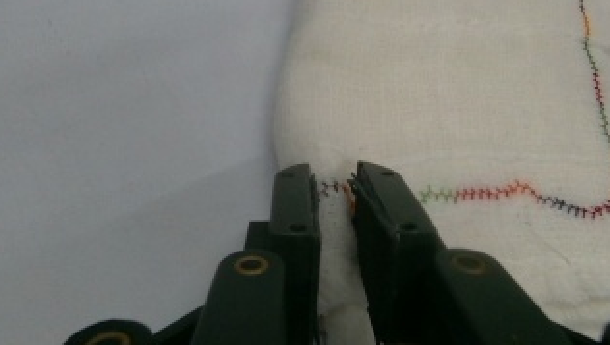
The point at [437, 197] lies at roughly 10.2 cm from the camera.
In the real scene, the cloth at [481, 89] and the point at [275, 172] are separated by 6.5 cm, point to point.
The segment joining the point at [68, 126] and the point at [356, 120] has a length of 8.2 cm.
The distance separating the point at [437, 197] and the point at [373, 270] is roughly 3.1 cm.
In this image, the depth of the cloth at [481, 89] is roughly 12.4 cm.
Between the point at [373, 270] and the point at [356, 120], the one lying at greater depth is the point at [356, 120].
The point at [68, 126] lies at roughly 11.8 cm from the camera.
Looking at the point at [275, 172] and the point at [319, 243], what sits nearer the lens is the point at [319, 243].
